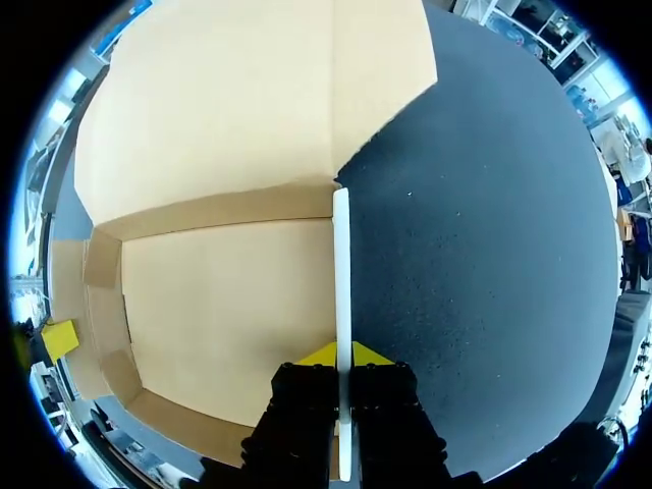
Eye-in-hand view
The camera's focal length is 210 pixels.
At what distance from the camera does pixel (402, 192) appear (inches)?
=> 4.4 inches.
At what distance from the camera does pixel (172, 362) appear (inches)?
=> 4.1 inches.
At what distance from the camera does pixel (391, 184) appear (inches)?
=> 4.4 inches.
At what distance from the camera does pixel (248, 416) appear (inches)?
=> 4.1 inches.
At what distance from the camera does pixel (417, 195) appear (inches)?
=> 4.4 inches.
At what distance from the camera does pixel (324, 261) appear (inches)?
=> 4.2 inches.
